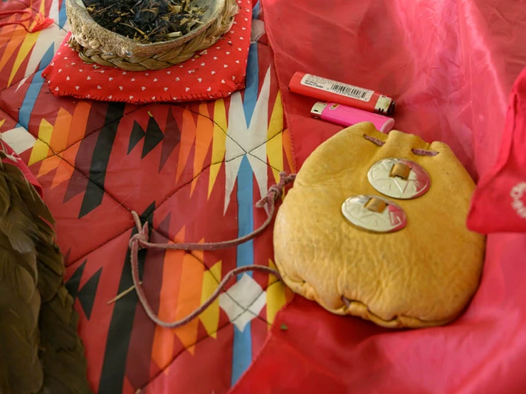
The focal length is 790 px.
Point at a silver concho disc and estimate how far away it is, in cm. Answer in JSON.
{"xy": [374, 213], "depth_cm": 56.9}
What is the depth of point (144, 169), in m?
0.695
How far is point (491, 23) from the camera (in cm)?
64.1
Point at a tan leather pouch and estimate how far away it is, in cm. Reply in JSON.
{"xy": [358, 242], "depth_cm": 55.7}
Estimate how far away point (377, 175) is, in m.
0.602
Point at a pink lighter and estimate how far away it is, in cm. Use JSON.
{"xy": [350, 116], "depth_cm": 69.6}
